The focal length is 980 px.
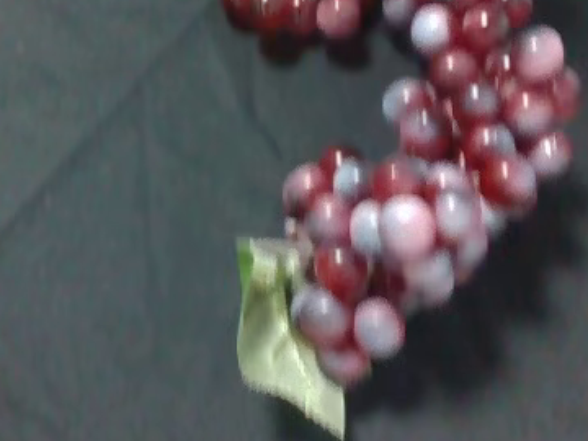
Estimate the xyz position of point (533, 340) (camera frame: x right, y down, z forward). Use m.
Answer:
(0.091, 0.045, 0.389)

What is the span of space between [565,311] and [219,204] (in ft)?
0.46

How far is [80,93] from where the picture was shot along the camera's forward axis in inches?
16.07

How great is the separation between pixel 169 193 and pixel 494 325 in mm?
137

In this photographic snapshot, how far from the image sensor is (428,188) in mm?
334

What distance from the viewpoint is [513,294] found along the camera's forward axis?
39.6 centimetres

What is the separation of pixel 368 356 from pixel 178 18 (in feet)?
0.56

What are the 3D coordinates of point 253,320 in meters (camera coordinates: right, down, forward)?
(-0.015, 0.037, 0.360)

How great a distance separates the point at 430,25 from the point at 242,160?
9.2 cm

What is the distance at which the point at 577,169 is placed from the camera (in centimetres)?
42.0

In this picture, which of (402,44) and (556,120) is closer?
(556,120)

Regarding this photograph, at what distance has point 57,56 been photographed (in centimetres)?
41.3

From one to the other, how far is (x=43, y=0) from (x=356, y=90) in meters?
0.14

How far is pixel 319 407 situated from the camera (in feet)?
1.16

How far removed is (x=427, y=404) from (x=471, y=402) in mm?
17

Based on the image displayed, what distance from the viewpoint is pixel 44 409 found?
0.36 meters

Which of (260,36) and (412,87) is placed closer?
(412,87)

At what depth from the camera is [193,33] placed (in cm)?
42.5

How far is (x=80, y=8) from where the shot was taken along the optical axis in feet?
1.39

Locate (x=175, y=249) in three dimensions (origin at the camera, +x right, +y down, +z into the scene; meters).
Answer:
(-0.047, 0.011, 0.388)

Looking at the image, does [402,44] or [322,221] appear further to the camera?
[402,44]
